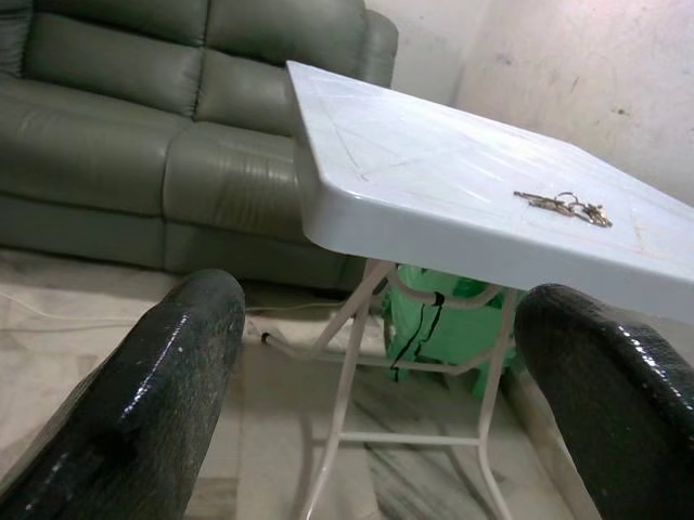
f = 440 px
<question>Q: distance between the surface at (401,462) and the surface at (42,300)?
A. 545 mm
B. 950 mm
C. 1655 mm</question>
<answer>B. 950 mm</answer>
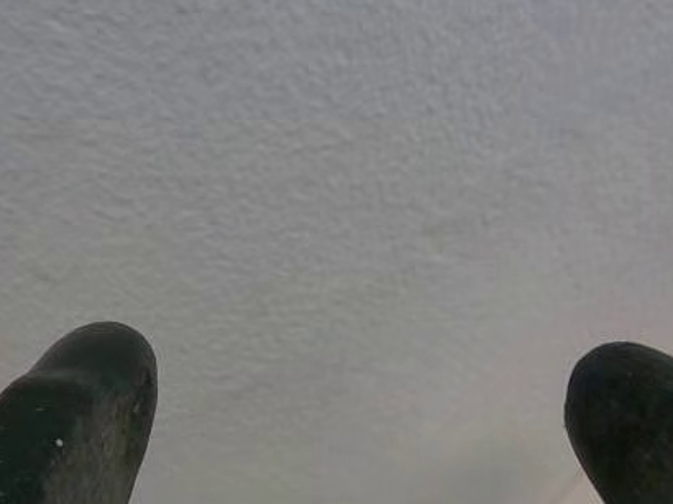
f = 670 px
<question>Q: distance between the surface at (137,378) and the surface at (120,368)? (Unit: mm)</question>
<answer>4 mm.</answer>
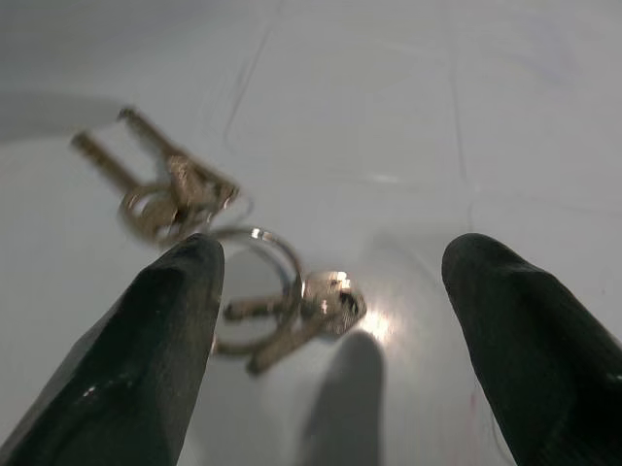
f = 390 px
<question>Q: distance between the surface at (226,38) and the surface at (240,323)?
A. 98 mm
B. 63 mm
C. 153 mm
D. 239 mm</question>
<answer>C. 153 mm</answer>
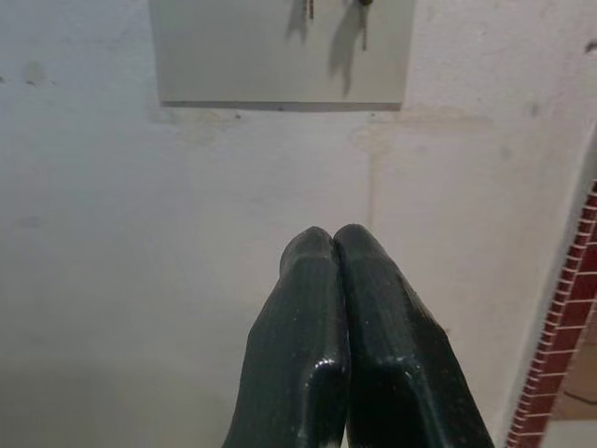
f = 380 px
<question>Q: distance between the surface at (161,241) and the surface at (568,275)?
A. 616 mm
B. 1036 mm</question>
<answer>A. 616 mm</answer>
